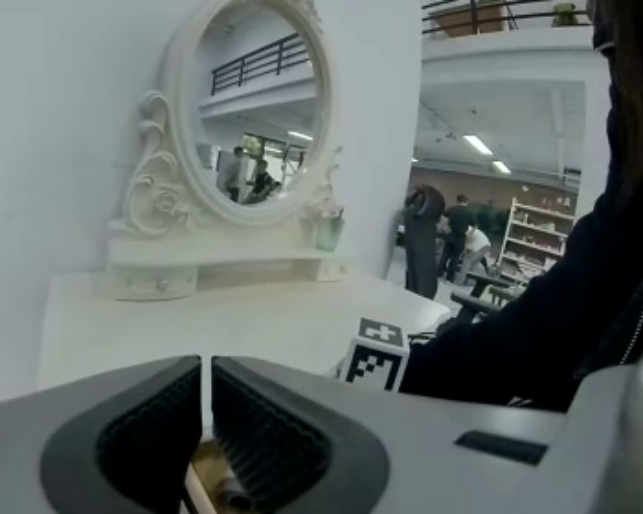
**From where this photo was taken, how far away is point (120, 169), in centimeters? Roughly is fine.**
About 46 centimeters

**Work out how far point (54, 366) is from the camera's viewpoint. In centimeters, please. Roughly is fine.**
About 23 centimeters

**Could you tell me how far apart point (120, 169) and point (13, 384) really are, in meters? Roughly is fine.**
About 0.63 meters

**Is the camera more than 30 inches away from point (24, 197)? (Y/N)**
N

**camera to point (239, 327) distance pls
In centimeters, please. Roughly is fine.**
About 49 centimeters

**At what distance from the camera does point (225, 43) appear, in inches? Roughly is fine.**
About 21 inches

